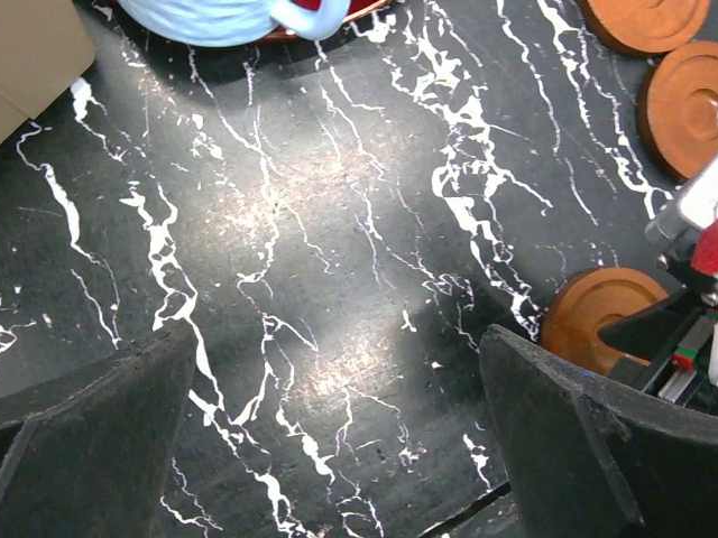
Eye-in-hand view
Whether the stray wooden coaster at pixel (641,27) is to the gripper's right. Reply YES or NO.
YES

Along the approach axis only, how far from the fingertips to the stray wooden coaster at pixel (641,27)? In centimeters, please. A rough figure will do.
28 cm forward.

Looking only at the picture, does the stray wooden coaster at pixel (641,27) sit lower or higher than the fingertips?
Higher.

